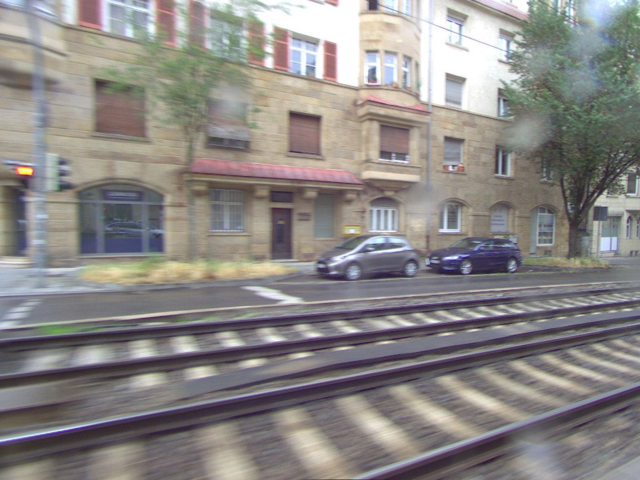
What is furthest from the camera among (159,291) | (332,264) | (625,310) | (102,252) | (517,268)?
(517,268)

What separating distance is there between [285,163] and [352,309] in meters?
10.4

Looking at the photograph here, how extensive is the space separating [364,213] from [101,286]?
11.7 meters

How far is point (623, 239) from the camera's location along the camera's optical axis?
1158 inches

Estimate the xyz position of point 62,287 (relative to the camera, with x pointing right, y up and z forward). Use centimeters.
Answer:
(-609, -108, 980)

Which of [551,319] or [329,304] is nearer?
[551,319]

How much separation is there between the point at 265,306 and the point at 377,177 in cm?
1213

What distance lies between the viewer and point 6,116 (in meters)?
12.8

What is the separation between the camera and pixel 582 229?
27.7 metres

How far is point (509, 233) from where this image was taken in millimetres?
23184

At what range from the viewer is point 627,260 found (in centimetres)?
2318

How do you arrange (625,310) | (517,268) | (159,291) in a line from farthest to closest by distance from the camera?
1. (517,268)
2. (159,291)
3. (625,310)

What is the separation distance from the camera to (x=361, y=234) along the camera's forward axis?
720 inches

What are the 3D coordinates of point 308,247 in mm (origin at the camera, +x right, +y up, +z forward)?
(-469, -309, 17331)

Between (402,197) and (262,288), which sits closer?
(262,288)

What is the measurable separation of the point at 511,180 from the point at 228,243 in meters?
17.1

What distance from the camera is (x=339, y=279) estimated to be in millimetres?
12686

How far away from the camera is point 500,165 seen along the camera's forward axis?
25255 millimetres

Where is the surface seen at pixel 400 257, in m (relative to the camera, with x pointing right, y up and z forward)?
(2.90, -0.60, 14.00)

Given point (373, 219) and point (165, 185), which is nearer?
point (165, 185)

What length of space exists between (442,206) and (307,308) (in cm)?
1547

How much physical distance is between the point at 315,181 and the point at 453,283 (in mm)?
7509

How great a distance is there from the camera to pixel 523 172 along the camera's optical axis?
77.4 ft
